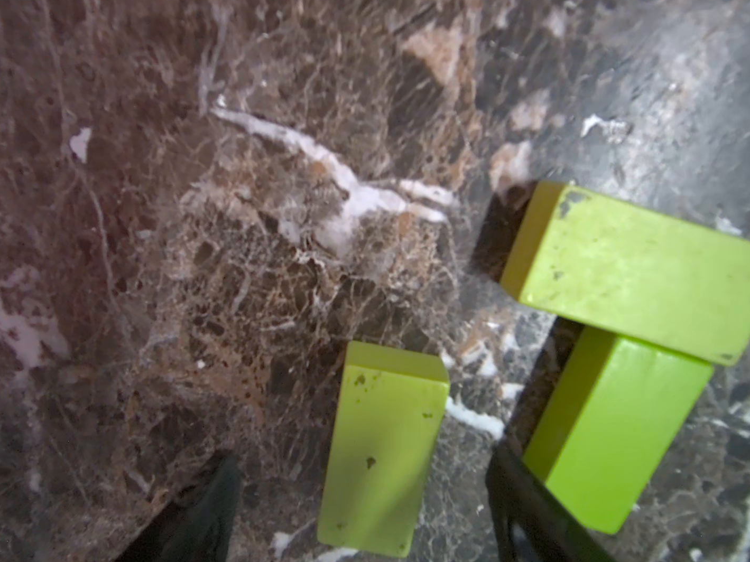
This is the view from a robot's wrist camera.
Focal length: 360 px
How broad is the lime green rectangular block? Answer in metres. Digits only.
0.030

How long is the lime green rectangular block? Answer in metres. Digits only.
0.062

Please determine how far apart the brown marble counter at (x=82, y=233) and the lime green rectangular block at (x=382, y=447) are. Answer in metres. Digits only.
0.109

